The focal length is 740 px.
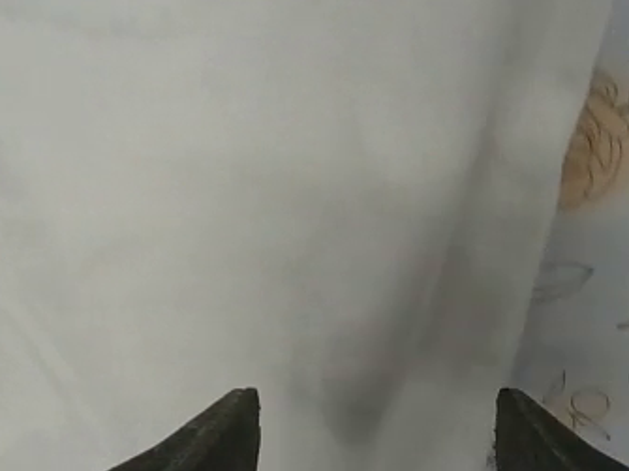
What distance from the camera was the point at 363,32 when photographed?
155mm

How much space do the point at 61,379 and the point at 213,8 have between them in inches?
4.64

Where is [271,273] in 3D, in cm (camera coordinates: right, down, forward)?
(-1.0, 0.9, 18.2)

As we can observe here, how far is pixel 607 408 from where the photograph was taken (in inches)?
6.40

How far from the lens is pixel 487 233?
0.159m

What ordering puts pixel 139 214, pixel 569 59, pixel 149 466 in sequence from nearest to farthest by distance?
pixel 149 466 → pixel 569 59 → pixel 139 214

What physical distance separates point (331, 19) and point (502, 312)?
73 mm

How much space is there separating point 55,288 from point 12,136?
0.135 ft

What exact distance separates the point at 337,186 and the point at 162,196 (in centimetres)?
4.5

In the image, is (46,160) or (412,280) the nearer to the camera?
(412,280)

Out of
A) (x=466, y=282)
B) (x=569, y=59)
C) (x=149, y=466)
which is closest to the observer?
(x=149, y=466)

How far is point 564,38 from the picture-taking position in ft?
0.464

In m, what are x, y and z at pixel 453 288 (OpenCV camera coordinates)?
(0.032, 0.012, 0.166)

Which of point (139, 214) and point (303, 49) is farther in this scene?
point (139, 214)

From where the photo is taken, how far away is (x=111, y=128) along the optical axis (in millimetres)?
183

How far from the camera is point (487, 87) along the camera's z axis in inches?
5.88

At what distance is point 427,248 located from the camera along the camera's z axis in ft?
0.542

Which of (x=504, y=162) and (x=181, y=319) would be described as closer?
(x=504, y=162)

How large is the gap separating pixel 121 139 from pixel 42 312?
0.199ft

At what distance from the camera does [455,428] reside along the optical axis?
17.9cm

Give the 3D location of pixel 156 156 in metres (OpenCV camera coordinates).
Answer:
(-0.037, -0.018, 0.182)

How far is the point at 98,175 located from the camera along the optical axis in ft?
0.620

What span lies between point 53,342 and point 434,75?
132 mm
